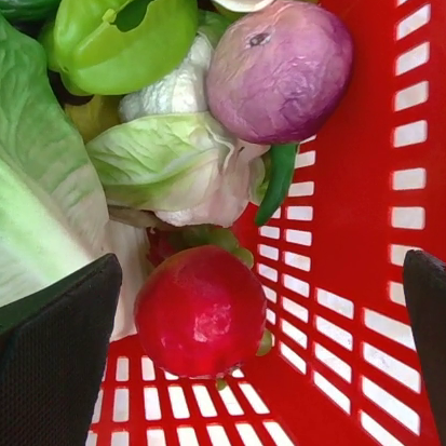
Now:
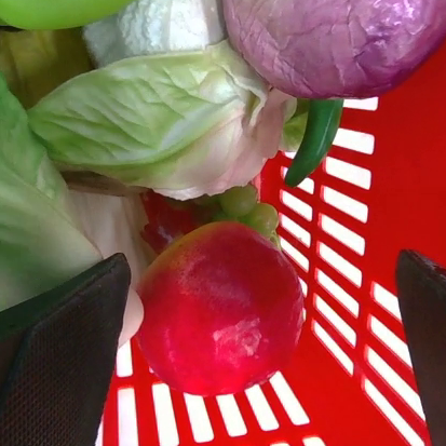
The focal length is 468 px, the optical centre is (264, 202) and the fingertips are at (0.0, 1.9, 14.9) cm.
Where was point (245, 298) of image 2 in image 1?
[220, 290]
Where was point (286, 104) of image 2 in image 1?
[254, 165]
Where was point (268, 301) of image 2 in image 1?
[238, 294]
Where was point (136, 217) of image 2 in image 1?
[144, 244]
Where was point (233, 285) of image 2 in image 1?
[210, 281]
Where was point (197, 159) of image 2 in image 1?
[185, 185]
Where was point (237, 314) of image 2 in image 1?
[211, 301]
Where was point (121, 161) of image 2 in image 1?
[135, 181]
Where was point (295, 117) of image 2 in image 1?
[264, 182]
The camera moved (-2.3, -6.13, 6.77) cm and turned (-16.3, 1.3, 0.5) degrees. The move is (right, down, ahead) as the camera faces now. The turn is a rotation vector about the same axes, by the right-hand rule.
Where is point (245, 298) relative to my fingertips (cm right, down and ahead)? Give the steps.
Same point in image 1: (220, 290)
Lens distortion: small
With the camera's turn undone = (220, 290) rotated by (16.3, -1.3, -0.5) degrees = (210, 156)
Disparity in y = 156 - 298 = -142 px
Pixels from centre = 156 - 202 = -46 px
Depth = (focal length * move down - pixels from centre * move ahead) / disparity = (468 * (-6.13) - (-46) * 6.77) / (-142) = (-2868.84 - (-311.42)) / (-142) = -2557.42 / (-142) = 18.0 cm
Right of the camera = (x - centre x) * depth / focal length = (245 - 264) * 18.0 / 468 = -0.7 cm
Down from the camera = (y - centre y) * depth / focal length = (298 - 202) * 18.0 / 468 = 3.7 cm
From the fingertips = (right, down, depth) - fingertips = (-0.7, 3.7, 18.0) - (0.0, 1.9, 14.9) = (-0.7, 1.8, 3.1) cm
If I closed now, would that point be between the fingertips? no
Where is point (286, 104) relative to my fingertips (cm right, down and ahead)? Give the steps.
Same point in image 1: (254, 165)
Lens distortion: small
With the camera's turn undone = (254, 165) rotated by (16.3, -1.3, -0.5) degrees = (241, 24)
Disparity in y = 24 - 104 = -80 px
Pixels from centre = 24 - 202 = -178 px
Depth = (focal length * move down - pixels from centre * move ahead) / disparity = (468 * (-6.13) - (-178) * 6.77) / (-80) = (-2868.84 - (-1205.06)) / (-80) = -1663.78 / (-80) = 20.8 cm
Right of the camera = (x - centre x) * depth / focal length = (286 - 264) * 20.8 / 468 = 1.0 cm
Down from the camera = (y - centre y) * depth / focal length = (104 - 202) * 20.8 / 468 = -4.4 cm
From the fingertips = (right, down, depth) - fingertips = (1.0, -4.4, 20.8) - (0.0, 1.9, 14.9) = (1.0, -6.3, 5.9) cm
If I closed now, would that point be between the fingertips? no
